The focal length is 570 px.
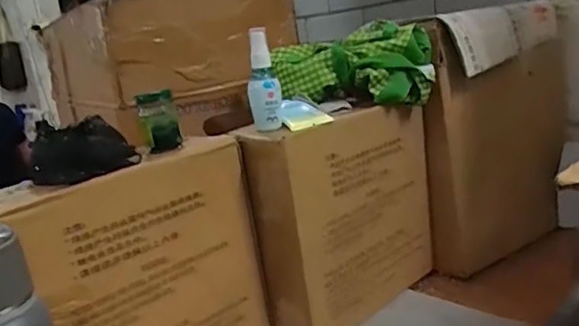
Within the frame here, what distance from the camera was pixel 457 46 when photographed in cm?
78.6

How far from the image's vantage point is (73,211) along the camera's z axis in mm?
536

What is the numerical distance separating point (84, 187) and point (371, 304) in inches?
16.67

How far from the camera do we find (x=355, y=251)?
746 mm

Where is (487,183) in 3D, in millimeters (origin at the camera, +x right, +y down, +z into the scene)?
(299, 32, 854)

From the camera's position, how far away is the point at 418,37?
2.473ft

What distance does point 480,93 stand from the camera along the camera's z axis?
842 mm

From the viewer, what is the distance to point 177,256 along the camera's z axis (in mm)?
630

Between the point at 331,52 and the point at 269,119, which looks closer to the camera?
the point at 269,119

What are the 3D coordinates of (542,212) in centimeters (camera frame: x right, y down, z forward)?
(42.2, 8.2, 94.7)

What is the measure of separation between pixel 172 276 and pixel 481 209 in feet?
1.565

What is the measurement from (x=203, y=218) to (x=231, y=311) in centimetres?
12.4

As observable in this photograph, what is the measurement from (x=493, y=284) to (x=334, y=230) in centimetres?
31.0

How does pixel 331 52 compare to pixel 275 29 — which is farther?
pixel 275 29

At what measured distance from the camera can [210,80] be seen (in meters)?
0.901

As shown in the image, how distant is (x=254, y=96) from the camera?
2.217ft

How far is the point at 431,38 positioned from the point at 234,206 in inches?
14.18

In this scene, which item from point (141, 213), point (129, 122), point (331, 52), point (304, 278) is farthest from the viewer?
point (129, 122)

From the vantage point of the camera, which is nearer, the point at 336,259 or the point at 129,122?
the point at 336,259

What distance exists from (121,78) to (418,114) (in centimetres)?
43.9

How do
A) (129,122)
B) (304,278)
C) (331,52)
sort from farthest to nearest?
1. (129,122)
2. (331,52)
3. (304,278)

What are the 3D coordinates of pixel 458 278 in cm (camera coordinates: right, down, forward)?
(25.9, 17.7, 87.1)

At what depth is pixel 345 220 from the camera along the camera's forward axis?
0.724 m
